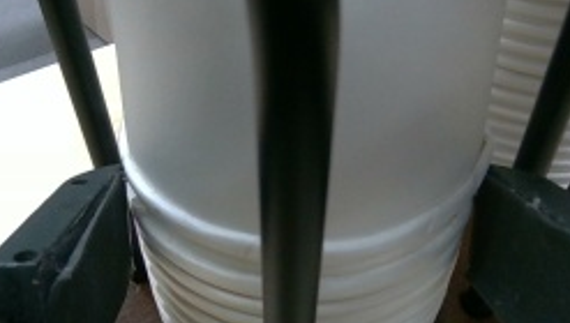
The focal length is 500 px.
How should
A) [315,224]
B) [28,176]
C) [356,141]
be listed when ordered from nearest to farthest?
[315,224] → [356,141] → [28,176]

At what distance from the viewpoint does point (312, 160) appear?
0.124 feet

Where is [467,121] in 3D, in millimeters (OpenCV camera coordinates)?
(25, -6, 70)

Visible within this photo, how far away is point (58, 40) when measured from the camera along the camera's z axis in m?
0.089

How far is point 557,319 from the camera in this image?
0.244 ft

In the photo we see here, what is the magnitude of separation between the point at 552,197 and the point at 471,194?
0.012 metres

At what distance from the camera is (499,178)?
3.44 inches

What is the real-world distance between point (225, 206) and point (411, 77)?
0.094ft

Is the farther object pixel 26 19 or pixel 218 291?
pixel 26 19

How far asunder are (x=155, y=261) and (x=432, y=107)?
5.0cm

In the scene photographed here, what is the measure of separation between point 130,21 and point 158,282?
0.152 feet

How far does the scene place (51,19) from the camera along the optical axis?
0.087m

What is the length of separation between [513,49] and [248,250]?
9.6 centimetres

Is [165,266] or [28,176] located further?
[28,176]

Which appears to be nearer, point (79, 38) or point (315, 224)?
point (315, 224)

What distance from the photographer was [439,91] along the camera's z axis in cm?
6.2

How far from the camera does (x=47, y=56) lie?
1587mm

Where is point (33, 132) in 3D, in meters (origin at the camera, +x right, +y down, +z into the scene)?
(-0.104, -0.012, 0.201)

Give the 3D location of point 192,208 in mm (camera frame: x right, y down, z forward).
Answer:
(-13, 7, 69)

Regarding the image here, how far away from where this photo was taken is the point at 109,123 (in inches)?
3.60

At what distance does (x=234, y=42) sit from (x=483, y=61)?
34mm

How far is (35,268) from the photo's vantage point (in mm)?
61

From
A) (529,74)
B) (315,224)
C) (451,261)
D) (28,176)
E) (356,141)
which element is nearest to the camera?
(315,224)
